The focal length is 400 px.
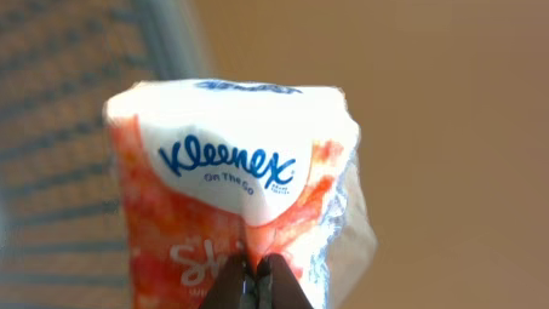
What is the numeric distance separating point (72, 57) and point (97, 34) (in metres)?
0.030

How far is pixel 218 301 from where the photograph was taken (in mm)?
69

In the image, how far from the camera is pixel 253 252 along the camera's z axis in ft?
0.324

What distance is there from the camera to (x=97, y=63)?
0.942 ft

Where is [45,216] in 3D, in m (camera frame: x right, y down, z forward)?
(-0.203, 0.055, 0.341)

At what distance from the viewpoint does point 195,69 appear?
0.274 metres

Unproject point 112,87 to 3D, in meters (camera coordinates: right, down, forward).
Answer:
(-0.123, -0.050, 0.289)

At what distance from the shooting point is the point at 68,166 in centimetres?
32.0

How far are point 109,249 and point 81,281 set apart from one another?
3.1cm

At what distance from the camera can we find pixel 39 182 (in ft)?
1.099

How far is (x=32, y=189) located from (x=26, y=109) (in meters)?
0.072

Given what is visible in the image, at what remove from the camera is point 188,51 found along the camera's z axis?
10.67 inches

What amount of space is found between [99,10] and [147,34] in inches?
1.67

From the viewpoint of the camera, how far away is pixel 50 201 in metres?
0.336

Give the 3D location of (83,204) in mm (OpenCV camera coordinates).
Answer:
(-161, 42, 324)

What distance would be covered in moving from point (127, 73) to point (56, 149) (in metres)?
0.100

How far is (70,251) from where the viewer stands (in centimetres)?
31.9

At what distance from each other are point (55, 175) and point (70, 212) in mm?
35
